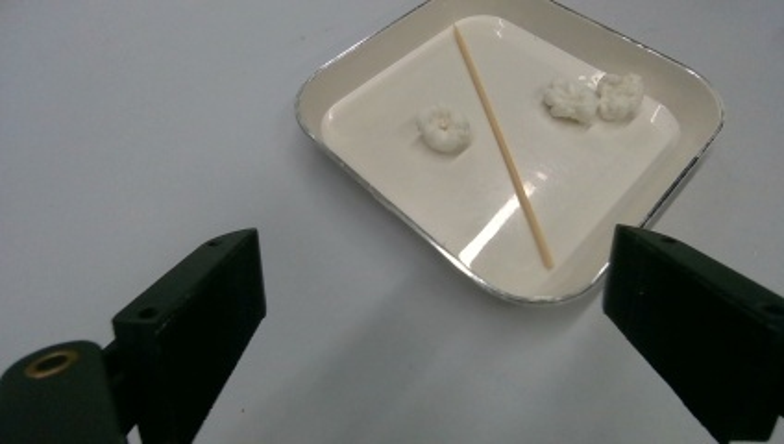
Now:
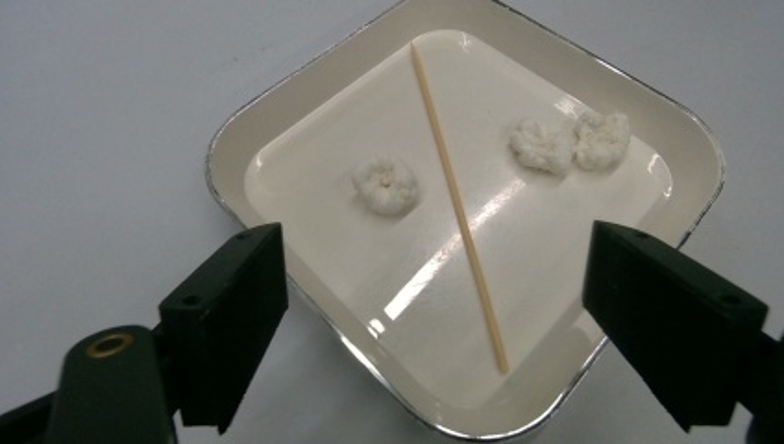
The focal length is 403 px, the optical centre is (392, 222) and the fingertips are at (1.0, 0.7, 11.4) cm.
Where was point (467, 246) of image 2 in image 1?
[513, 177]
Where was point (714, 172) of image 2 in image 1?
[715, 116]
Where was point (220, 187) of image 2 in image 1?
[310, 126]
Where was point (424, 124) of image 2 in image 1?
[469, 86]
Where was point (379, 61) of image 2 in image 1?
[428, 39]
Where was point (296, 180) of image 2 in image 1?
[365, 128]
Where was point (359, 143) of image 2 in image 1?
[416, 100]
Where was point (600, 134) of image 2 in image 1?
[618, 89]
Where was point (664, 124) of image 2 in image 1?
[672, 83]
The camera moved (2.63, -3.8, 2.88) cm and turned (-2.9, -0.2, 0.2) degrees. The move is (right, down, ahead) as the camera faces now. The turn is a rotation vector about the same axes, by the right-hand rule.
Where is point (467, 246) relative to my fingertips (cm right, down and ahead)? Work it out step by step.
In image 1: (513, 177)
Lens distortion: small
Corrected for the turn = (513, 177) rotated by (2.9, 0.2, -0.2) degrees = (515, 156)
Shift in y = 156 - 246 = -90 px
Pixels from centre = 156 - 222 = -66 px
Depth = (focal length * move down - pixels from centre * move ahead) / shift = (403 * (-3.8) - (-66) * 2.88) / (-90) = (-1531.4 - (-190.08)) / (-90) = -1341.32 / (-90) = 14.9 cm
Right of the camera = (x - centre x) * depth / focal length = (467 - 392) * 14.9 / 403 = 2.8 cm
Down from the camera = (y - centre y) * depth / focal length = (246 - 222) * 14.9 / 403 = 0.9 cm
From the fingertips = (right, down, depth) - fingertips = (2.8, 0.9, 14.9) - (1.0, 0.7, 11.4) = (1.8, 0.2, 3.5) cm
Between the fingers? no
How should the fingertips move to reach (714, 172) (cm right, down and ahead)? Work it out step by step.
In image 1: (715, 116)
Lens distortion: small
Corrected for the turn = (715, 116) rotated by (2.9, 0.2, -0.2) degrees = (722, 92)
Shift in y = 92 - 172 = -80 px
Pixels from centre = 92 - 222 = -130 px
Depth = (focal length * move down - pixels from centre * move ahead) / shift = (403 * (-3.8) - (-130) * 2.88) / (-80) = (-1531.4 - (-374.4)) / (-80) = -1157 / (-80) = 14.5 cm
Right of the camera = (x - centre x) * depth / focal length = (714 - 392) * 14.5 / 403 = 11.6 cm
Down from the camera = (y - centre y) * depth / focal length = (172 - 222) * 14.5 / 403 = -1.8 cm
From the fingertips = (right, down, depth) - fingertips = (11.6, -1.8, 14.5) - (1.0, 0.7, 11.4) = (10.6, -2.5, 3.1) cm
Between the fingers? no
